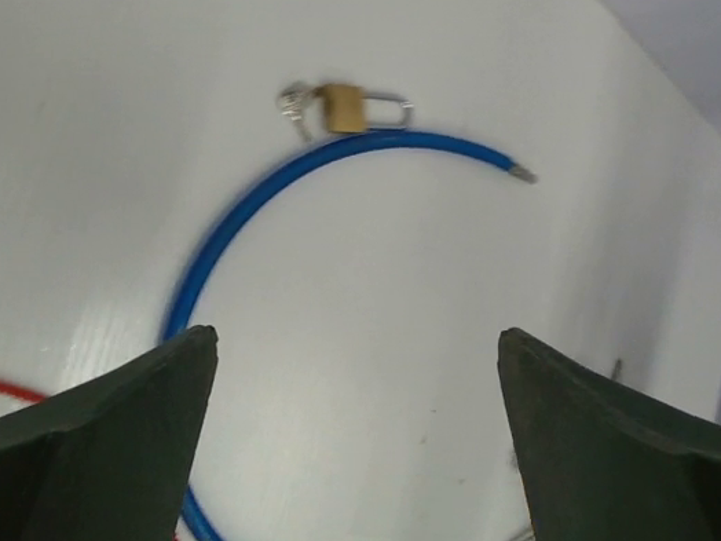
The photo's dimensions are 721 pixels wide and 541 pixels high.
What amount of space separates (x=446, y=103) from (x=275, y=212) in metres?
0.16

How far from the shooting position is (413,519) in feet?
1.35

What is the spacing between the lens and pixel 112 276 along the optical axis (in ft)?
0.92

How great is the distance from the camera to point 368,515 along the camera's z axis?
1.273ft

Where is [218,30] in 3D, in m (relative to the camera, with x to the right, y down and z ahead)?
(-0.081, -0.136, 0.303)

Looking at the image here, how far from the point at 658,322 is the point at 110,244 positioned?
1.902 ft

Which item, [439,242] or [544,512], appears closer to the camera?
[544,512]

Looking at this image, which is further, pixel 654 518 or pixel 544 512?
pixel 544 512

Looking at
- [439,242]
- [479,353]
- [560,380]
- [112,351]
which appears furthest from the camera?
[479,353]

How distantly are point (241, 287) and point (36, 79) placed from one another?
14.7 centimetres

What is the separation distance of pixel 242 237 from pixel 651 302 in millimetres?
487

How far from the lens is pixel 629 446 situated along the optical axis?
7.8 centimetres

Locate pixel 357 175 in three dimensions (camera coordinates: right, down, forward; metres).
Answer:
(-0.002, -0.064, 0.362)

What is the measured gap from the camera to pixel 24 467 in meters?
0.07

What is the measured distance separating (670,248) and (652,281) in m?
0.05

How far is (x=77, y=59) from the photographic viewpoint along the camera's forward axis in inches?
10.45

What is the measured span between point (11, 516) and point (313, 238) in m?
0.29

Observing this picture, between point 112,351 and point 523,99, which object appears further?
point 523,99

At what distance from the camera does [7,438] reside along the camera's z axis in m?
0.07

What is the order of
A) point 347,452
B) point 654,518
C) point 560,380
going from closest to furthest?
point 654,518, point 560,380, point 347,452

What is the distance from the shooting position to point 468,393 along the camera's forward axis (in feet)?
1.44

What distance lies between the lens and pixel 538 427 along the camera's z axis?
0.384 ft

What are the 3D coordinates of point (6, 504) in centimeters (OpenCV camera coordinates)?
(-4.3, 2.8, 6.4)
